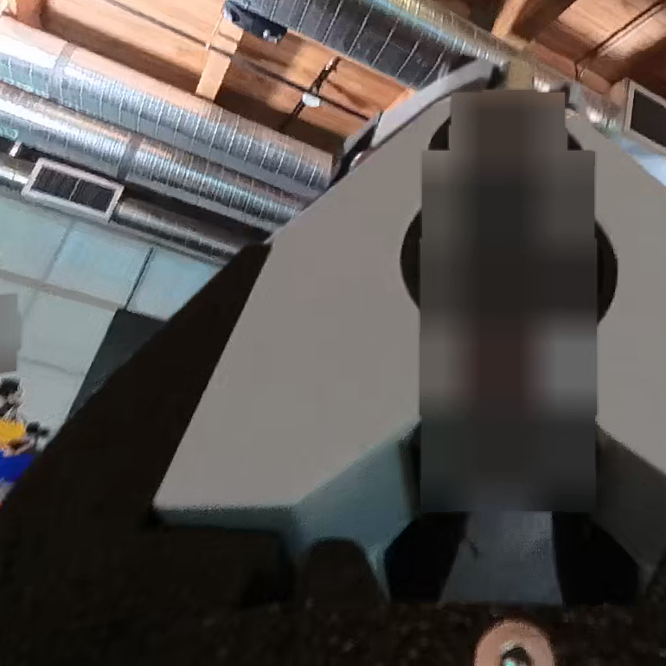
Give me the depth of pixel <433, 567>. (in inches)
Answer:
4.7
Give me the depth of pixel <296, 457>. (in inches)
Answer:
2.9
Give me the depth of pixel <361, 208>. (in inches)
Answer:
4.0
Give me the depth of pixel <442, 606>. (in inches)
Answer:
2.3
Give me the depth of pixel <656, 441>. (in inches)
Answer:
2.7
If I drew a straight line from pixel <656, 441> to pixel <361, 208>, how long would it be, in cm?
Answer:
5.3
